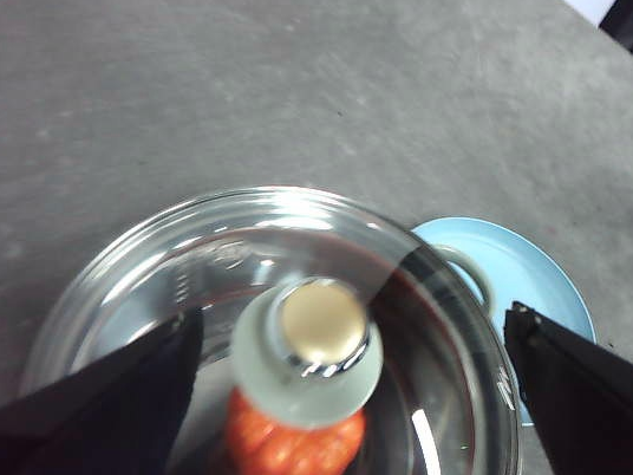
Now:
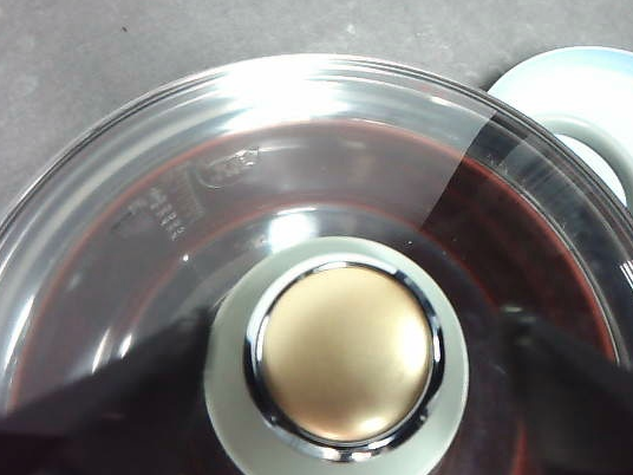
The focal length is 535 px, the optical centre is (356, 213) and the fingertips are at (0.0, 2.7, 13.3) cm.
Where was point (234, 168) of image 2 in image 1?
[235, 256]
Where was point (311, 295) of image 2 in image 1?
[306, 294]
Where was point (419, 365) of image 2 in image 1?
[358, 335]
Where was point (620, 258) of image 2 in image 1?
[481, 341]
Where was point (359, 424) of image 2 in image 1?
[326, 356]
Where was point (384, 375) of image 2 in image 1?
[340, 335]
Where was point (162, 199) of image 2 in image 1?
[183, 268]
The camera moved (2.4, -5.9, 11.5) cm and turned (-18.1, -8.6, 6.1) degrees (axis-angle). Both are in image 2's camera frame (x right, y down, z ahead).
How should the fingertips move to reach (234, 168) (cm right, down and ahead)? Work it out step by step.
Same point in image 1: (235, 256)
Lens distortion: small
Corrected for the turn = (235, 256) rotated by (18.1, 8.6, -6.1) degrees = (312, 94)
Disparity in x = 312 - 234 = 78 px
Pixels from centre = 312 - 356 = -44 px
Depth = (focal length * move right - pixels from centre * move ahead) / disparity = (535 * 2.4 - (-44) * 11.5) / 78 = (1284 - (-506)) / 78 = 1790 / 78 = 22.9 cm
Right of the camera = (x - centre x) * depth / focal length = (234 - 356) * 22.9 / 535 = -5.2 cm
Down from the camera = (y - centre y) * depth / focal length = (168 - 213) * 22.9 / 535 = -1.9 cm
From the fingertips = (right, down, depth) - fingertips = (-5.2, -1.9, 22.9) - (0.0, 2.7, 13.3) = (-5.2, -4.6, 9.6) cm
Is that point where the fingertips would close? no
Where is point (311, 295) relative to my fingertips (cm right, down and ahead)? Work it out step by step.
Same point in image 1: (306, 294)
Lens distortion: small
Corrected for the turn = (306, 294) rotated by (18.1, 8.6, -6.1) degrees = (387, 124)
Disparity in y = 124 - 295 = -171 px
Pixels from centre = 124 - 213 = -89 px
Depth = (focal length * move down - pixels from centre * move ahead) / disparity = (535 * (-5.9) - (-89) * 11.5) / (-171) = (-3156.5 - (-1023.5)) / (-171) = -2133 / (-171) = 12.5 cm
Right of the camera = (x - centre x) * depth / focal length = (311 - 356) * 12.5 / 535 = -1.1 cm
Down from the camera = (y - centre y) * depth / focal length = (295 - 213) * 12.5 / 535 = 1.9 cm
From the fingertips = (right, down, depth) - fingertips = (-1.1, 1.9, 12.5) - (0.0, 2.7, 13.3) = (-1.1, -0.8, -0.8) cm
Is that point where the fingertips would close? yes
